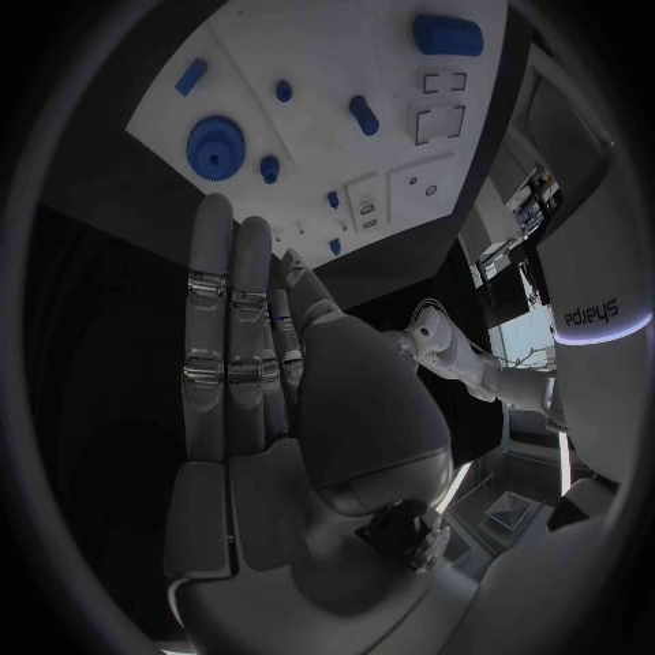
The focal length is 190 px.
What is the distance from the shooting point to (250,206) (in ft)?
0.735

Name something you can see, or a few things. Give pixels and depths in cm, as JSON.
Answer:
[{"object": "gear", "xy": [217, 143], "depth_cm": 12.1}]

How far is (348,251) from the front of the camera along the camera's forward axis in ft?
1.293

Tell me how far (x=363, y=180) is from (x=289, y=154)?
110mm

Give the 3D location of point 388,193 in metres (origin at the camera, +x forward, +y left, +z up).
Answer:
(0.257, -0.105, 0.173)

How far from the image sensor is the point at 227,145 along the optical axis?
12.7 cm

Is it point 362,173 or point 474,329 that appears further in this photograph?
point 474,329

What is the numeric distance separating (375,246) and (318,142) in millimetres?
273

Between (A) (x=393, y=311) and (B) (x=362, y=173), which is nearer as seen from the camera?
(B) (x=362, y=173)

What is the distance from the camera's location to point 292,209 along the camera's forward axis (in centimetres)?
25.1

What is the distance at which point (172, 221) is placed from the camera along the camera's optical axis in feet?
0.626

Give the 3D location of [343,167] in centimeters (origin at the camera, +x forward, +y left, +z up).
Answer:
(20.6, -2.6, 16.8)

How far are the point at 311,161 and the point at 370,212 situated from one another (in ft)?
0.439

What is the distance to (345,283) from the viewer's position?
1.792ft

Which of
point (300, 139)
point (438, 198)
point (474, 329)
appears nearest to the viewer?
point (300, 139)

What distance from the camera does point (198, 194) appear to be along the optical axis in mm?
177

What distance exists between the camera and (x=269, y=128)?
14.2cm

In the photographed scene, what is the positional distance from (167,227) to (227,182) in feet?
0.375
